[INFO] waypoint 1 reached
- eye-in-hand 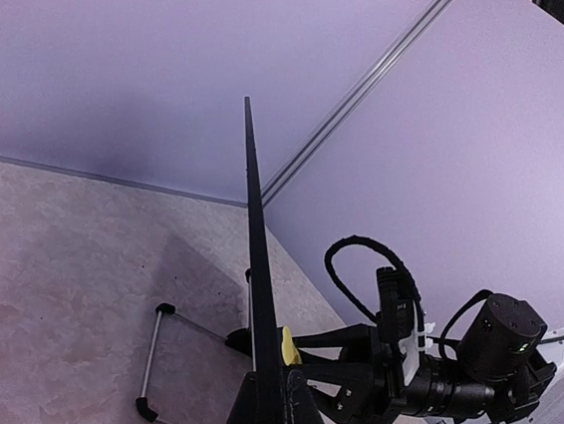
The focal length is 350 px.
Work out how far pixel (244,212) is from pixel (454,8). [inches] Roughly 30.5 in.
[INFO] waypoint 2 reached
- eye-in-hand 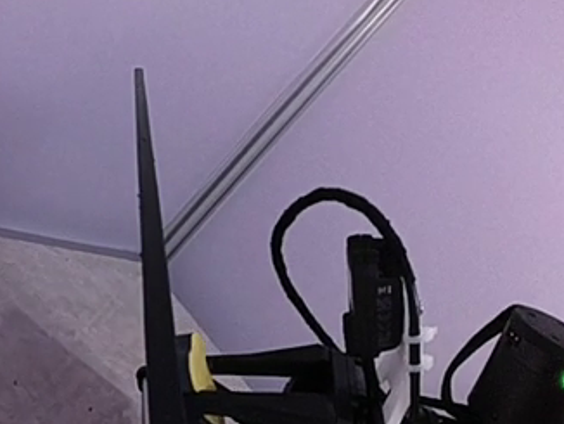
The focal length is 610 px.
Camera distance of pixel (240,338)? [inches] Roughly 35.1 in.
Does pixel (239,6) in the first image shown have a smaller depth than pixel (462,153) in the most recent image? Yes.
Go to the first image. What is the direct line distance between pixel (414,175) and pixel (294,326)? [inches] Roughly 17.7 in.
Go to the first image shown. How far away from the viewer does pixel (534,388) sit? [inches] Roughly 9.6 in.
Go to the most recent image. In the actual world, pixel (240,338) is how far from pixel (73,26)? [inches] Roughly 20.9 in.
